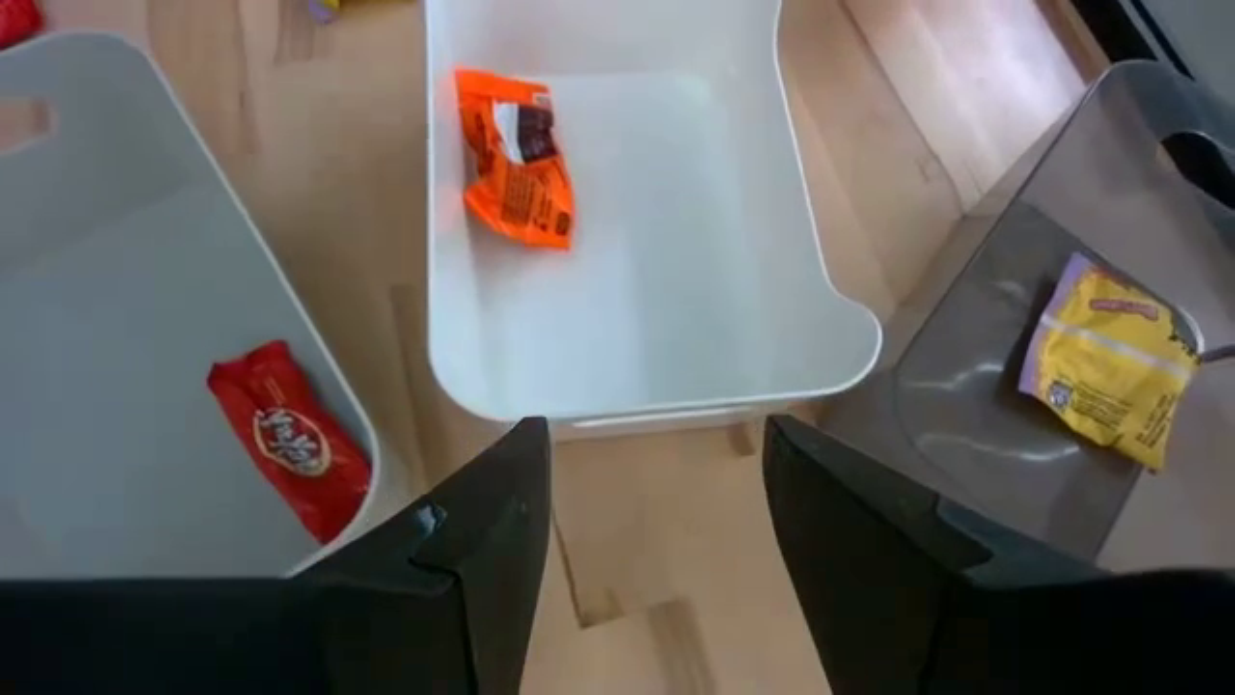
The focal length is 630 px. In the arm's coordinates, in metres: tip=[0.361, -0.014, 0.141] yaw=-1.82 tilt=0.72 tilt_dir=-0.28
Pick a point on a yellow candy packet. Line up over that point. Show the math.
Yellow candy packet: at (1112, 360)
Going straight down, the gripper lands at: (629, 525)
Error right in the picture ~ 0.207 m
Error up in the picture ~ 0.068 m
Picture right, in the arm's axes = (cos(yaw), sin(yaw)) = (cos(-1.82), sin(-1.82)) = (-0.247, -0.969)
Picture up, in the arm's axes = (-sin(yaw), cos(yaw)) = (0.969, -0.247)
Move = error right * picture right + error up * picture up = 0.207 * (-0.247, -0.969) + 0.068 * (0.969, -0.247) = (0.015, -0.217) m
New position = tip + move = (0.361, -0.014) + (0.015, -0.217) = (0.376, -0.231) m
Length of the move = sqrt(0.015**2 + (-0.217)**2) = 0.218 m
Lined up before moving (within 0.02 m)? 0.218 >= 0.02, so no
